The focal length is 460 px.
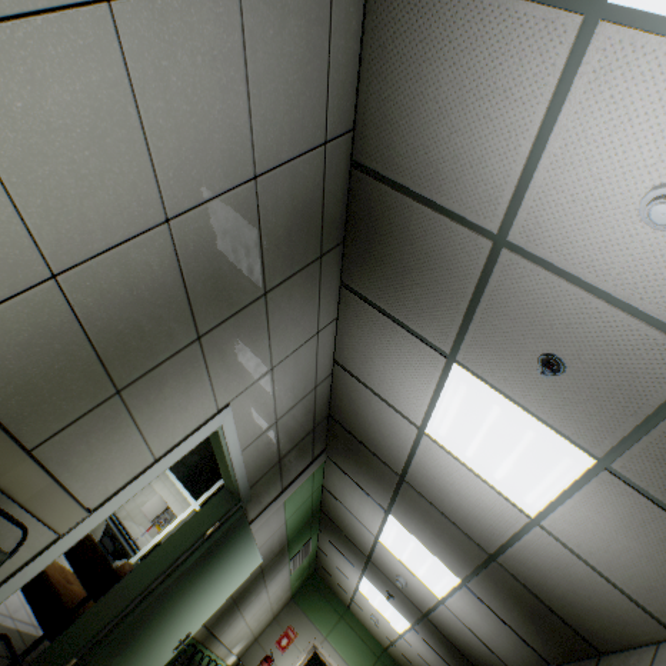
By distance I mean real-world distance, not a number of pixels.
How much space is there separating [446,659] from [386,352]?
19.2ft

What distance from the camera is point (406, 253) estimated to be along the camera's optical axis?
9.00 feet

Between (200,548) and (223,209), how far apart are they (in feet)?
11.1

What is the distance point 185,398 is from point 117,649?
270 centimetres

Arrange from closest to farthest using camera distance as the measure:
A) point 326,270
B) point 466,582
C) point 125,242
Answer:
1. point 125,242
2. point 326,270
3. point 466,582

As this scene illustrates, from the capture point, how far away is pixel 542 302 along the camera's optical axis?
2.27 metres

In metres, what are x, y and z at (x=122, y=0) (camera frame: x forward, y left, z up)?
(1.31, 0.64, 1.01)

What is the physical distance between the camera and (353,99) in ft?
7.69

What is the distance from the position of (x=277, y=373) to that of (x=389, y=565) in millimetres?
4179

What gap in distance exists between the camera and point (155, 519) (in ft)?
35.7

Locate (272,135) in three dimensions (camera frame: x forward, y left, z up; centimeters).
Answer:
(207, 28, 93)

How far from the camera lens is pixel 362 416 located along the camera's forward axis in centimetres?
443

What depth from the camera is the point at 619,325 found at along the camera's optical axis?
6.76 ft

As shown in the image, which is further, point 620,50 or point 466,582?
point 466,582

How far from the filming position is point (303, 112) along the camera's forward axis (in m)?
2.13

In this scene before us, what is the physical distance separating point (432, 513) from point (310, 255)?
9.77 ft

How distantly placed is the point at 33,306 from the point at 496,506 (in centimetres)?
340

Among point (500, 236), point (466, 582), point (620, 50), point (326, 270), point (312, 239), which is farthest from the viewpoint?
point (466, 582)

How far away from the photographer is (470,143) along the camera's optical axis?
204cm

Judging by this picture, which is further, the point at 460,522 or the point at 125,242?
the point at 460,522

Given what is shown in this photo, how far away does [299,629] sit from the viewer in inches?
386

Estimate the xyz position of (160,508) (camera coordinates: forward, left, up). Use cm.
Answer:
(1093, 400, -402)

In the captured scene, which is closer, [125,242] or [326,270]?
[125,242]
